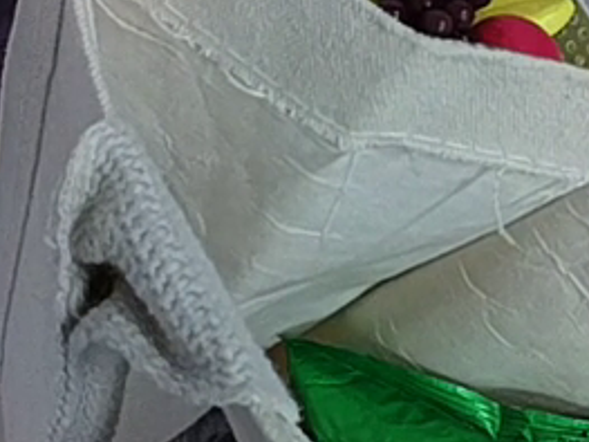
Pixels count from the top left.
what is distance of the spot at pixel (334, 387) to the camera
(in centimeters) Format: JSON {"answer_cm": 26.0}
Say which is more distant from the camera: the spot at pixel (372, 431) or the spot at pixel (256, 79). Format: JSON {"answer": "spot at pixel (372, 431)"}
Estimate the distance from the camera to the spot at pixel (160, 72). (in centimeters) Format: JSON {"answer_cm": 14.9}
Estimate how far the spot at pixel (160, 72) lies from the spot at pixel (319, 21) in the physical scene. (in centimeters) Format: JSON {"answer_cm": 3.4}
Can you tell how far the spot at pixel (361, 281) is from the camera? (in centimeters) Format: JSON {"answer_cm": 22.6}
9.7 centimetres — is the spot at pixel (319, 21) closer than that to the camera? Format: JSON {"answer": false}
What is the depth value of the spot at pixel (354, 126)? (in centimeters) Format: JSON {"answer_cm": 14.7}
